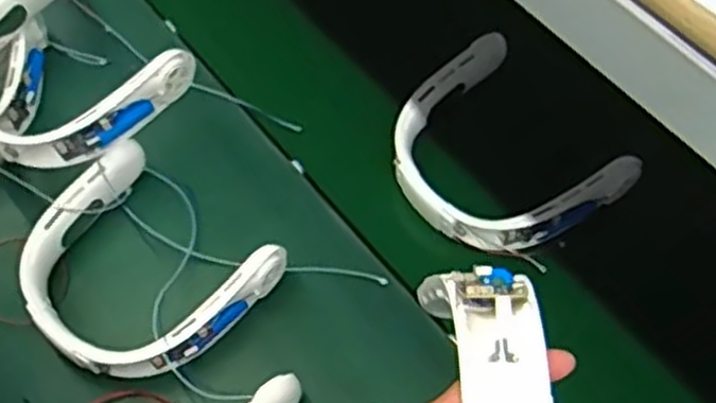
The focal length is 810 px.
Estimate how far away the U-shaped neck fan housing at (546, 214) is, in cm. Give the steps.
Opposite edges: (418, 87), (573, 226)
True size ≈ 22.2 cm
Size in the image = sqrt((573 - 418)^2 + (226 - 87)^2) = 208 px
Depth = focal length * true size / size in the image = 810 * 22.2 / 208 = 86.5 cm
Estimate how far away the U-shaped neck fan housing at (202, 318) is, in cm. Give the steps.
Opposite edges: (49, 206), (226, 334)
True size ≈ 21.9 cm
Size in the image = sqrt((226 - 49)^2 + (334 - 206)^2) = 218 px
Depth = focal length * true size / size in the image = 810 * 21.9 / 218 = 81.4 cm
